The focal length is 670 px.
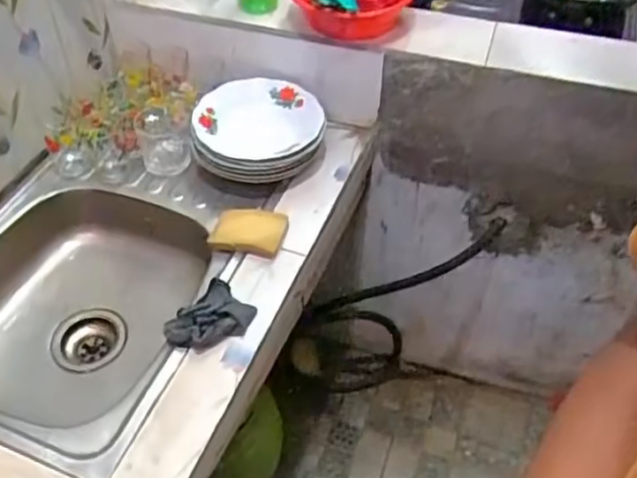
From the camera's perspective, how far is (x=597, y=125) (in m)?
1.04

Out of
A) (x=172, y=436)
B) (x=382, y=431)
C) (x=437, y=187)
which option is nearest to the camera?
(x=172, y=436)

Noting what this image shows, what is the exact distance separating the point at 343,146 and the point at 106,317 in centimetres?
48.5

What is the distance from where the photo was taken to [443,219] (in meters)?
1.34

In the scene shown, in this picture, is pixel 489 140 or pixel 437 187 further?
pixel 437 187

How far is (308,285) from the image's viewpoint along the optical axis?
3.337ft

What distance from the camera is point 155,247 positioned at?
108.2 cm

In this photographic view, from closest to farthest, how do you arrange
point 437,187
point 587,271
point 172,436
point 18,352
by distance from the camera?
point 172,436 < point 18,352 < point 437,187 < point 587,271

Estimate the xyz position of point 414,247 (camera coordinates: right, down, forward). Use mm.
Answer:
(206, 18, 1449)

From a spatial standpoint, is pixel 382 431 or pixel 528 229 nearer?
pixel 528 229

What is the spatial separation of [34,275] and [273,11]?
60.3cm

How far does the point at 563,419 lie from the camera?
0.42 metres

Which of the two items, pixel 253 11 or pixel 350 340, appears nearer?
pixel 253 11

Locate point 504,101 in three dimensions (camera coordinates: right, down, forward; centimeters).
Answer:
(30.3, -22.5, 109.5)

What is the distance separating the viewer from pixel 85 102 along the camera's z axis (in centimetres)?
106.0

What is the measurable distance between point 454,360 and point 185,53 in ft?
3.07

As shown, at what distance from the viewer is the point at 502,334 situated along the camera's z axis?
1.52 metres

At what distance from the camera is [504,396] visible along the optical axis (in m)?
1.63

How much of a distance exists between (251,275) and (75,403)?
0.30 metres

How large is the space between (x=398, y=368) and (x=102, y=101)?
3.078ft

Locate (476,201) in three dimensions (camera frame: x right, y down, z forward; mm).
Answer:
(280, -68, 1201)

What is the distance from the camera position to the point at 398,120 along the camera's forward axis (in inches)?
45.89

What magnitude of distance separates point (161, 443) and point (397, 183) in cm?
67.4
